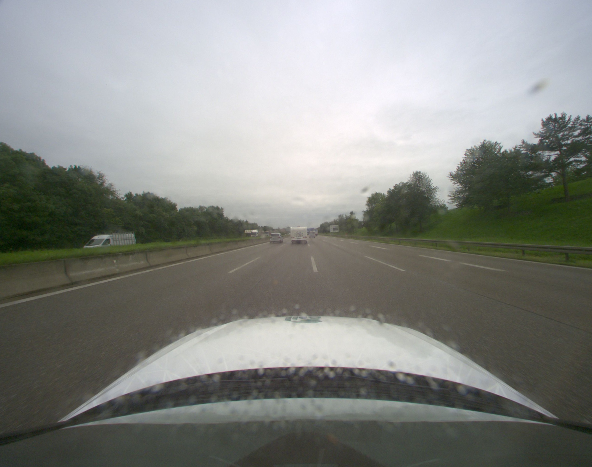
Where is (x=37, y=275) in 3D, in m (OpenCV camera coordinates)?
(-7.43, 1.22, 6.27)

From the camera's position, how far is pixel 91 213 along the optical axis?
1518 inches

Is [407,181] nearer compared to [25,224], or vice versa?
[25,224]

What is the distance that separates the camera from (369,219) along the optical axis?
6972 centimetres

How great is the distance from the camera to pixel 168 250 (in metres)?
12.3

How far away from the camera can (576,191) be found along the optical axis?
2412 cm

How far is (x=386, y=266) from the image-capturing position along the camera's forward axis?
982 cm

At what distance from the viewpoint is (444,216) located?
155 ft

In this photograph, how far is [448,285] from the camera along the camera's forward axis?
620 cm

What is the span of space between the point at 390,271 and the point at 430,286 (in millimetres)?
2597

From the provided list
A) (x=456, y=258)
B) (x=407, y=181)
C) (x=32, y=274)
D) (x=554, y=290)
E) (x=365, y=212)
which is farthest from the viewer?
(x=365, y=212)

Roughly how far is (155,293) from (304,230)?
26.6 meters

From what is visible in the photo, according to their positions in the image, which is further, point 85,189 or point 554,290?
point 85,189

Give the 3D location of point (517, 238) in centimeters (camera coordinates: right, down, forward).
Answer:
(2183, 60, 2225)

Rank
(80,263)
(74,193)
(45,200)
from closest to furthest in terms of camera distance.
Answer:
1. (80,263)
2. (45,200)
3. (74,193)

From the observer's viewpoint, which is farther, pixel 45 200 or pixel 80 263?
pixel 45 200

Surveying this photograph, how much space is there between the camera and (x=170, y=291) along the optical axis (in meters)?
5.93

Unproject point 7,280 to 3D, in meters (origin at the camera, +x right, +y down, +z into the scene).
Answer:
(-7.42, 1.22, 5.61)

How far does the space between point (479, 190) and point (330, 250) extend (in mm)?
25155

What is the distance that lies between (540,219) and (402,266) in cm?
2484

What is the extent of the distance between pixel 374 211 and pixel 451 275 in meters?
54.8

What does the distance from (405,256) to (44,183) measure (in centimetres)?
5099

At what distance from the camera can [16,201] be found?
28452 mm
